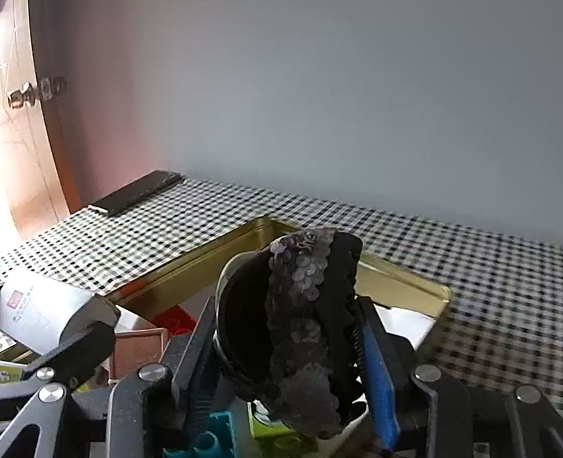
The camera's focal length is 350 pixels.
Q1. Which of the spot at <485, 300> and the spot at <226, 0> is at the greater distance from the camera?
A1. the spot at <226, 0>

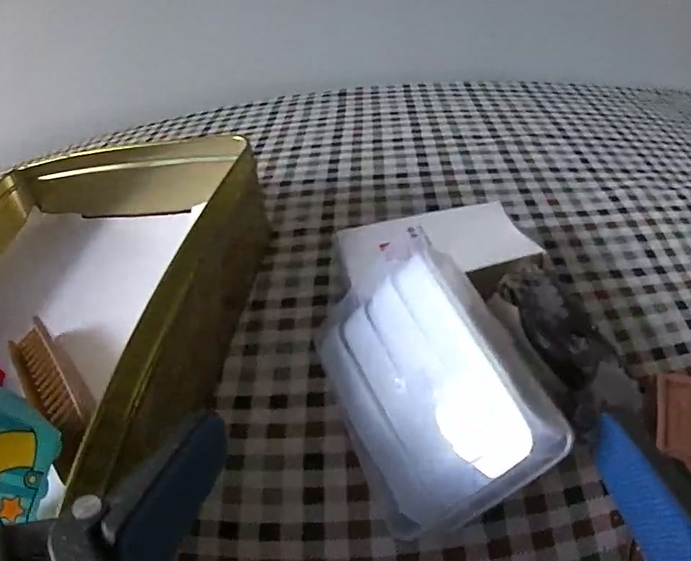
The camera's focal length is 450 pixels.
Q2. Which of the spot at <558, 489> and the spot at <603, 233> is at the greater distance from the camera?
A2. the spot at <603, 233>

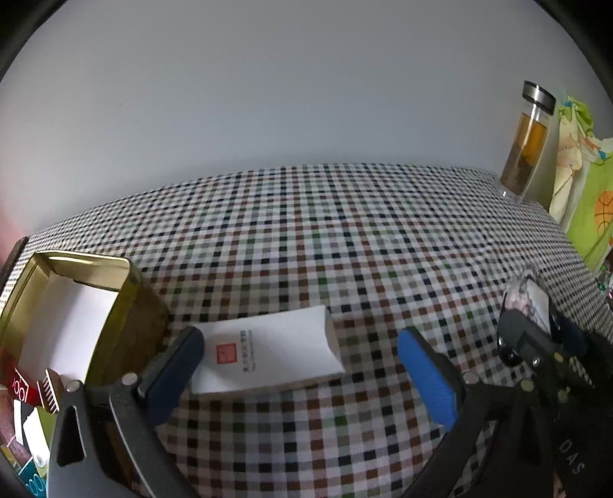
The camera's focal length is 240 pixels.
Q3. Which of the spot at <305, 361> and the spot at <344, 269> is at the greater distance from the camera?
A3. the spot at <344, 269>

